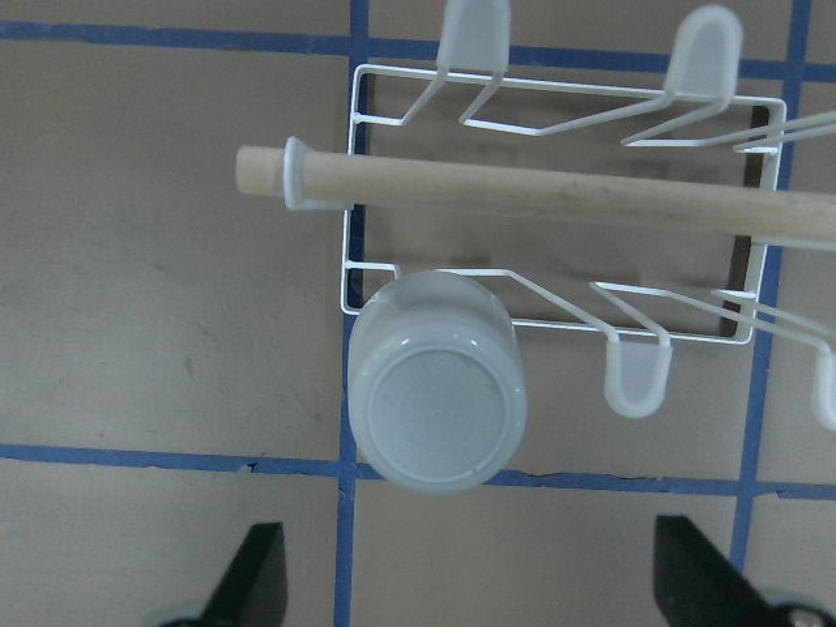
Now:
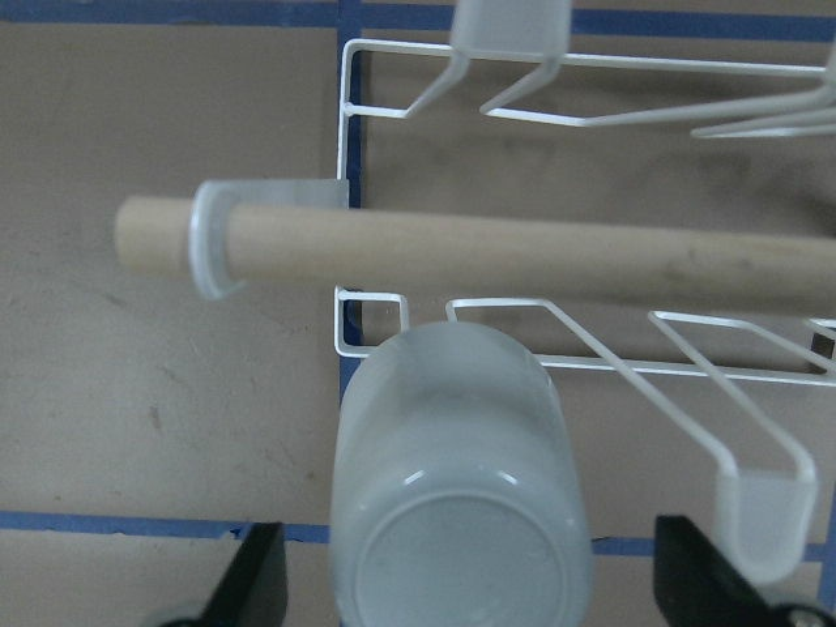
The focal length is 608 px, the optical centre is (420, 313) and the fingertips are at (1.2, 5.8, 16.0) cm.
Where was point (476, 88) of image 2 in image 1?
[454, 103]
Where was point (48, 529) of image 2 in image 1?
[92, 463]
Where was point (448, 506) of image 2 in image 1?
[430, 357]
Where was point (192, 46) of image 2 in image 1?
[235, 66]
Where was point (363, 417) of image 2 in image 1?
[371, 319]
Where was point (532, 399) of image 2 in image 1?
[491, 311]
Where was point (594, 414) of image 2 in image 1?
[550, 366]
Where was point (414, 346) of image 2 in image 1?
[407, 283]
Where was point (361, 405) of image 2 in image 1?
[369, 315]
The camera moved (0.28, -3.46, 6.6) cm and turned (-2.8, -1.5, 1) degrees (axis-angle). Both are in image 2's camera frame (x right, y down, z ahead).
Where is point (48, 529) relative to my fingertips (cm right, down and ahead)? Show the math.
In image 1: (92, 463)
Lens distortion: small
Corrected for the turn = (92, 463) rotated by (2.8, 1.5, -1) degrees = (118, 435)
Parallax in y = 435 - 529 = -94 px
Pixels from centre = 435 - 313 = 122 px
Depth = (focal length * move down - pixels from centre * move ahead) / parallax = (608 * (-3.46) - 122 * 6.6) / (-94) = (-2103.68 - 805.2) / (-94) = -2908.88 / (-94) = 30.9 cm
Right of the camera: about -19.0 cm
Down from the camera: about 11.1 cm
Offset = (right, down, depth) - fingertips = (-19.0, 11.1, 30.9) - (1.2, 5.8, 16.0) = (-20.2, 5.3, 14.9) cm
Would the fingertips close on that exact spot? no
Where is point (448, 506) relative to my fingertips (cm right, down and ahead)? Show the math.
In image 1: (430, 357)
Lens distortion: small
Corrected for the turn = (430, 357) rotated by (2.8, 1.5, -1) degrees = (446, 327)
Parallax in y = 327 - 506 = -179 px
Pixels from centre = 327 - 313 = 14 px
Depth = (focal length * move down - pixels from centre * move ahead) / parallax = (608 * (-3.46) - 14 * 6.6) / (-179) = (-2103.68 - 92.4) / (-179) = -2196.08 / (-179) = 12.3 cm
Right of the camera = (x - centre x) * depth / focal length = (448 - 420) * 12.3 / 608 = 0.6 cm
Down from the camera = (y - centre y) * depth / focal length = (506 - 313) * 12.3 / 608 = 3.9 cm
Offset = (right, down, depth) - fingertips = (0.6, 3.9, 12.3) - (1.2, 5.8, 16.0) = (-0.6, -1.9, -3.7) cm
Would the fingertips close on that exact spot? no
